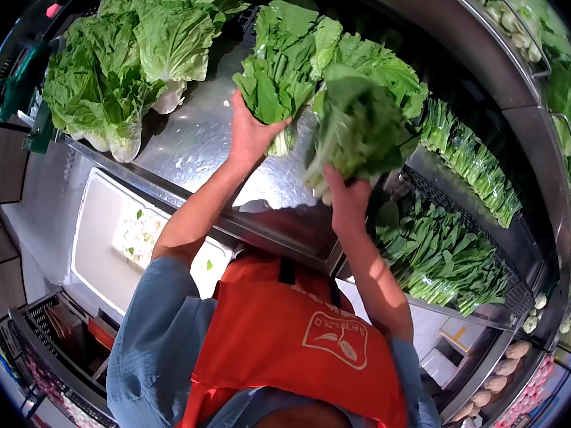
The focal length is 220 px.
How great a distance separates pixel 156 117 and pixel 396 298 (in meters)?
0.638

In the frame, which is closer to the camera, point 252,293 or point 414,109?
point 252,293

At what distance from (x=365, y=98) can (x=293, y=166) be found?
0.842ft

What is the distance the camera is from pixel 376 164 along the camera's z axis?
30.3 centimetres

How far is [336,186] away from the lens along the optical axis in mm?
320

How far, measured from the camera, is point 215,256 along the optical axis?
57.8 centimetres

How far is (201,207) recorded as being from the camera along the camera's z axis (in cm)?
33.7

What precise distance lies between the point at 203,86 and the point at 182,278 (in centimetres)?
44.2

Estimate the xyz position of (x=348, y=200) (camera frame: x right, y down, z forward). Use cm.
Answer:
(9.5, -2.1, 32.1)

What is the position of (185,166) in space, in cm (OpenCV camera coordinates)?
(-22.9, -10.9, 45.9)

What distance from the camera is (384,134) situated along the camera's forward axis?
261 millimetres

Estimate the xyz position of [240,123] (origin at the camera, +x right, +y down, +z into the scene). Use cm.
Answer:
(-7.3, -14.7, 32.8)

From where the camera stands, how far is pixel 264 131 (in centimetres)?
33.6

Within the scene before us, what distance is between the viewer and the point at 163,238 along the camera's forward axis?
0.317m

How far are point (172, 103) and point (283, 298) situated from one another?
0.441m

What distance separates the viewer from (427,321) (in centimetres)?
177.4

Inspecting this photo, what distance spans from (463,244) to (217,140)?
24.27 inches

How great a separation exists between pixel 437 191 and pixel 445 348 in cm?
294.7

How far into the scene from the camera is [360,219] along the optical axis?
1.074 ft
